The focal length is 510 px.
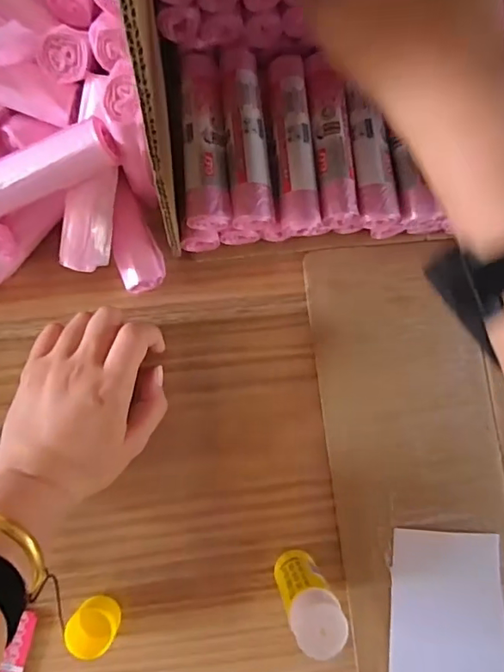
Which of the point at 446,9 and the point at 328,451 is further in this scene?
the point at 328,451

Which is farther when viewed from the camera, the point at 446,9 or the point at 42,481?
the point at 42,481

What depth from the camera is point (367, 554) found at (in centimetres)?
36.0

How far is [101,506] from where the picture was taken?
1.173 feet

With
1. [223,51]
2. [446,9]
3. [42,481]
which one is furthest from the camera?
[223,51]

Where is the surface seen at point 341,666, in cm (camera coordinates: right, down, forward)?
(6.3, 23.5, 35.5)

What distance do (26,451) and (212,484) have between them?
0.129 meters

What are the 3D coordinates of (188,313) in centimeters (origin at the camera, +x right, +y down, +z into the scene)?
(-4.7, -1.7, 38.7)

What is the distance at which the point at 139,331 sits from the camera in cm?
33.4

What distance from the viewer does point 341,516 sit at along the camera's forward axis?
0.365 meters

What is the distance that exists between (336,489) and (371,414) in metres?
0.061

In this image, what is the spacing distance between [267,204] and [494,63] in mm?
177

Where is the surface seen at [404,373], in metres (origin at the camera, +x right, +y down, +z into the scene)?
(0.113, 0.028, 0.371)

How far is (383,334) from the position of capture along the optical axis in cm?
37.6

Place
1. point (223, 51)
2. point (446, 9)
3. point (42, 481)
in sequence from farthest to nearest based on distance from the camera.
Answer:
point (223, 51), point (42, 481), point (446, 9)

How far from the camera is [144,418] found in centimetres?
35.2

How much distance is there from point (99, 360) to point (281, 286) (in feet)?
0.482

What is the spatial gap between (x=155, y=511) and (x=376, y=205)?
269mm

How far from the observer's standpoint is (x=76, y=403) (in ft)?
1.059

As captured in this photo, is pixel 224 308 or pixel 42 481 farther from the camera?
pixel 224 308

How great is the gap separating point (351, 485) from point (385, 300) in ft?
0.456

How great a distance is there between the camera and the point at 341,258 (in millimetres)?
393

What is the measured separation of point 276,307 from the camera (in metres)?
0.391
